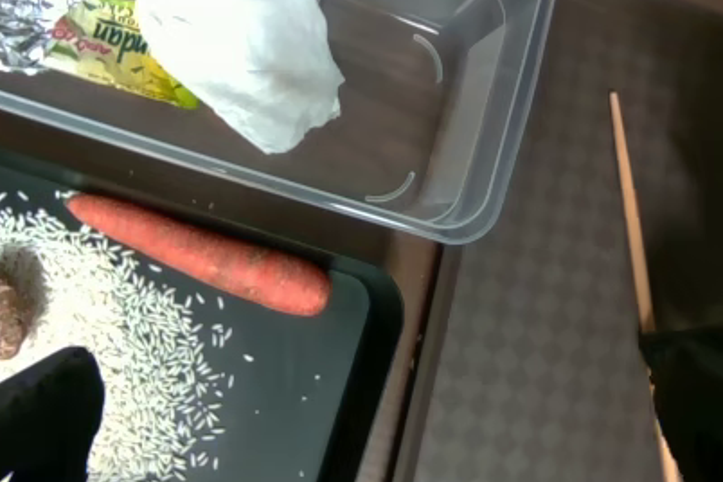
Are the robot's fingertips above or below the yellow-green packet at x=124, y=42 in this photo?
below
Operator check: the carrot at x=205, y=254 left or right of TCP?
left
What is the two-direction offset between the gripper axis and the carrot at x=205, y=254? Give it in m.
left 0.084 m and down 0.090 m
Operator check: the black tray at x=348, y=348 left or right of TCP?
left
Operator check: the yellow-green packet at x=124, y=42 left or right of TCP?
left
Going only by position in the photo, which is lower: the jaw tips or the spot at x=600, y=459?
the spot at x=600, y=459
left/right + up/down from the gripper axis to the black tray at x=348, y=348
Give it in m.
left 0.017 m and down 0.151 m
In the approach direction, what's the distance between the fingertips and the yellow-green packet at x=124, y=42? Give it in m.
0.225 m
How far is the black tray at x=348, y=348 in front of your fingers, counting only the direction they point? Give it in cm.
16.7 cm
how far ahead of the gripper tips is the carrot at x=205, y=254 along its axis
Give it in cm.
16.5 cm
